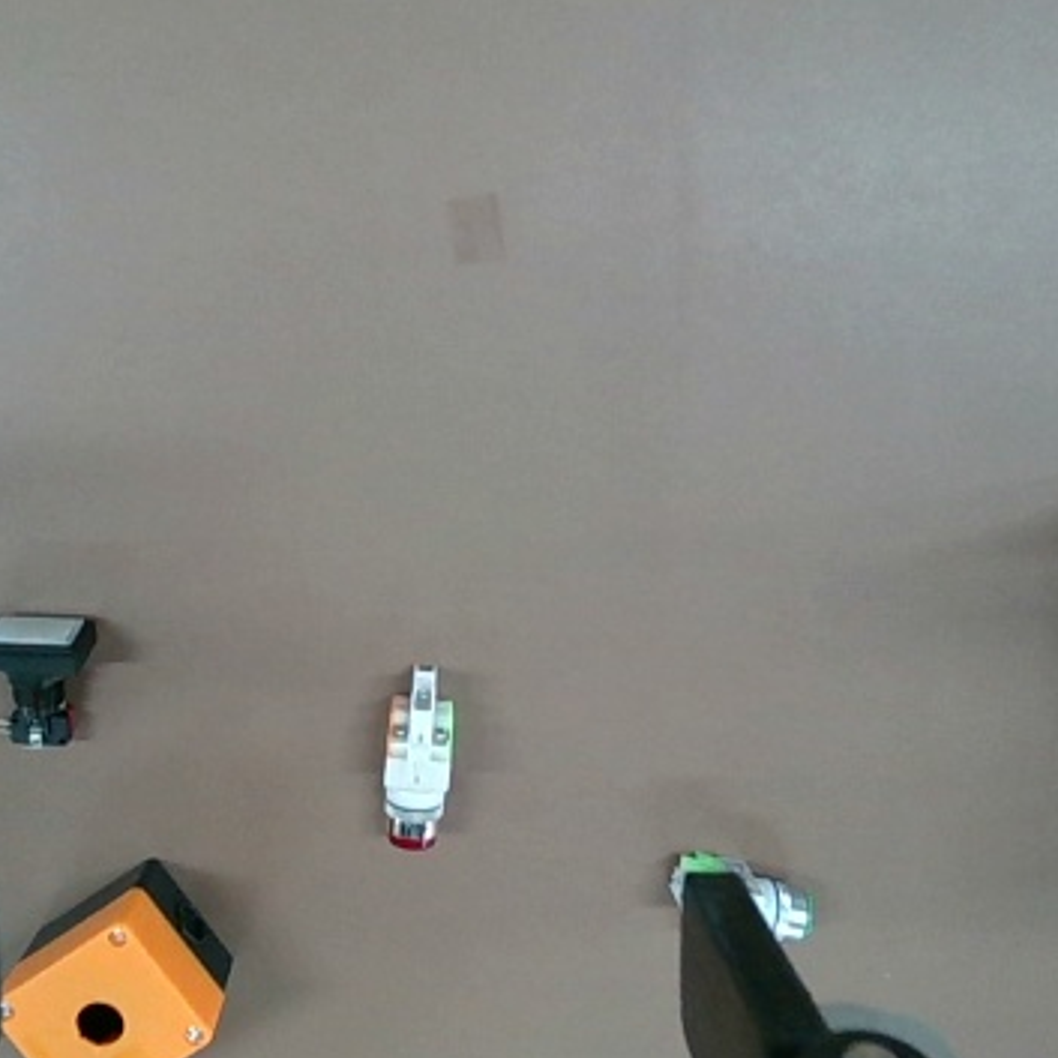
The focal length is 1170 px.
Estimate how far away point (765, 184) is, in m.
0.527
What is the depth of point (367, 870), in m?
0.578
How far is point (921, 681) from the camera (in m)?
0.562
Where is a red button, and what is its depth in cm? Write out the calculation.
Position in the image: (421, 762)
Edges: (411, 849), (426, 667)
Size in the image = √((426 - 411)² + (849 - 667)²) = 183 px
Real size ≈ 8.7 cm
Distance = focal length × real size / size in the image = 1170 × 8.7 / 183 = 55.6 cm
